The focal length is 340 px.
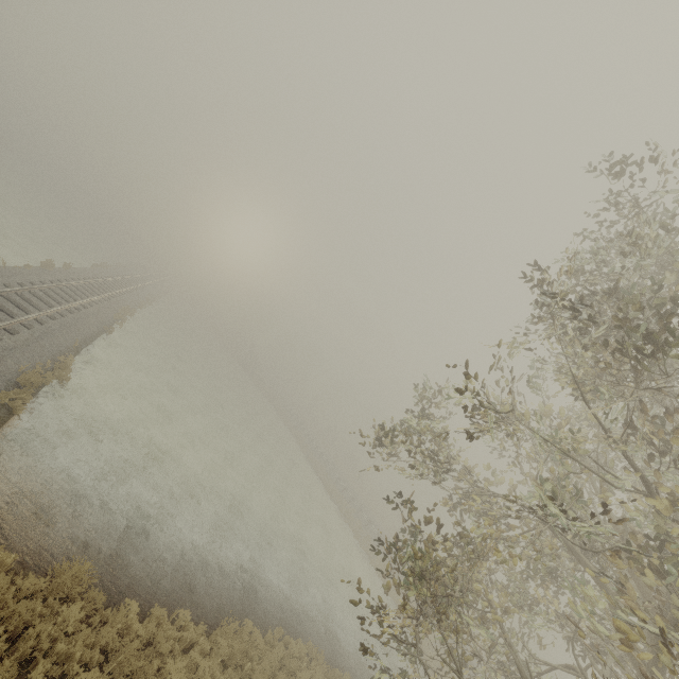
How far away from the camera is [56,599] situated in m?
7.41

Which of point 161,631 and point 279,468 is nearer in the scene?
point 161,631

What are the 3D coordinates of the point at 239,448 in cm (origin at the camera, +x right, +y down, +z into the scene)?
(-812, 880, 2748)

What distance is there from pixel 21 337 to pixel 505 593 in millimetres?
18732

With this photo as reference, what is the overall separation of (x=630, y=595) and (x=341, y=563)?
2343 centimetres

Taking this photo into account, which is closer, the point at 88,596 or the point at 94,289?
the point at 88,596

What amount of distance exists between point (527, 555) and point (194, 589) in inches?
403

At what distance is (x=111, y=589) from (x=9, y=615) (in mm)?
2790

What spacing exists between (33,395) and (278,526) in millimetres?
14557

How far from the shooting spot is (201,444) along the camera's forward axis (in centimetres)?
2230

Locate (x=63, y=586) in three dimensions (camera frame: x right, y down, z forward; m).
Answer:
(-6.18, 5.52, 7.60)

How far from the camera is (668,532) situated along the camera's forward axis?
5613 millimetres

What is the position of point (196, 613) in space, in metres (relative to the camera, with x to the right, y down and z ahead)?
(-4.37, 8.41, 10.41)

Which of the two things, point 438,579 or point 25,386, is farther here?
point 25,386

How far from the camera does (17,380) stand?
11930mm

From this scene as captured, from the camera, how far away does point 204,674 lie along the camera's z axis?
28.9 ft

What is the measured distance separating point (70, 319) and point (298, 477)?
23.8 metres

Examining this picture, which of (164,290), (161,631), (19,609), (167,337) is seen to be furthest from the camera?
(164,290)

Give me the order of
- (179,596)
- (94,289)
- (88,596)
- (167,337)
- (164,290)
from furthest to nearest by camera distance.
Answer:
(164,290), (167,337), (94,289), (179,596), (88,596)
